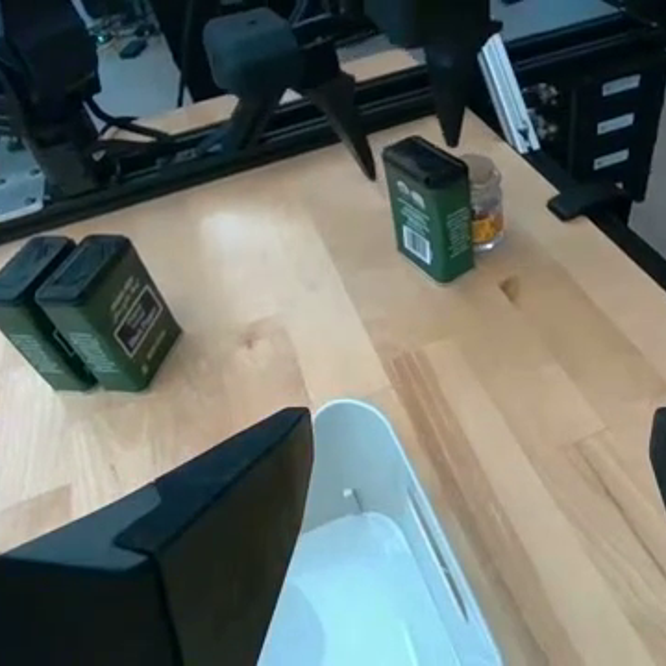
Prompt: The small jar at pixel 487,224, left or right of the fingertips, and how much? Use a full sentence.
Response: Taken left-right from the claw, the small jar at pixel 487,224 is located 1.3 in to the right.

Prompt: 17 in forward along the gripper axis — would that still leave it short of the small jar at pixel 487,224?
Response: no

